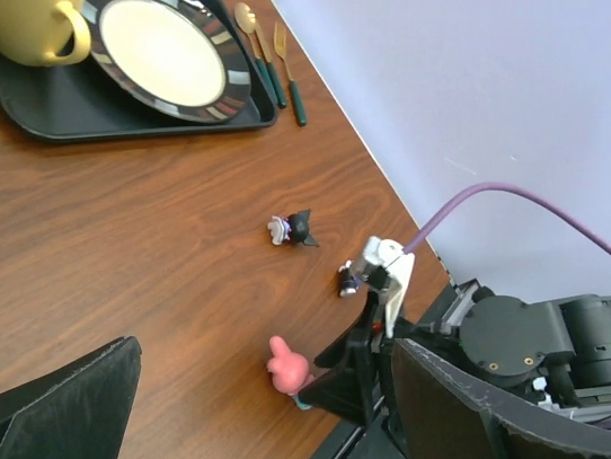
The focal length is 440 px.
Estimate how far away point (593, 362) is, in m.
0.327
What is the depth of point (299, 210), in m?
0.593
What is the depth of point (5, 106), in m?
0.376
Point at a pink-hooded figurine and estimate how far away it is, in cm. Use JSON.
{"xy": [288, 367], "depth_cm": 43.9}
